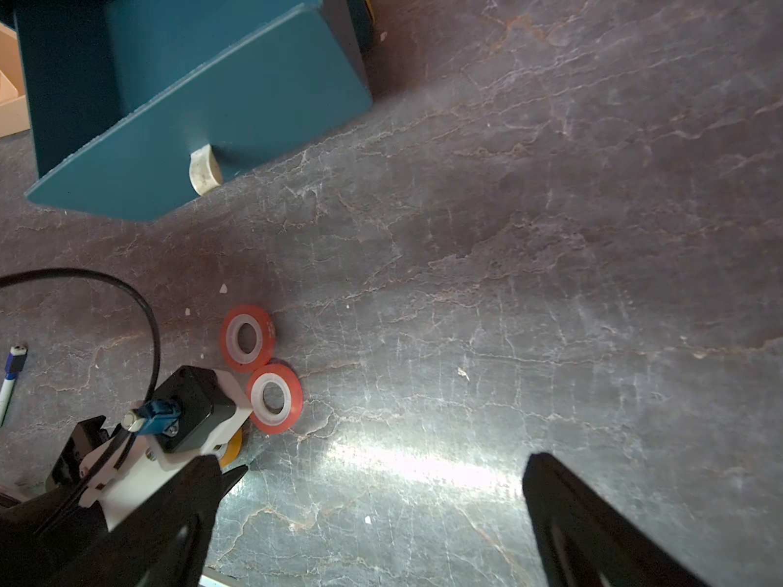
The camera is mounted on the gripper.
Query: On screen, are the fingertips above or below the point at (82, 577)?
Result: above
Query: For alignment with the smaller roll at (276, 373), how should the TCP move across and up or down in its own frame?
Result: left: 76 mm, down: 93 mm
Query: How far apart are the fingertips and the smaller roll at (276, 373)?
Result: 192 mm
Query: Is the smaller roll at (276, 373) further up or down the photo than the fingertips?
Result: up
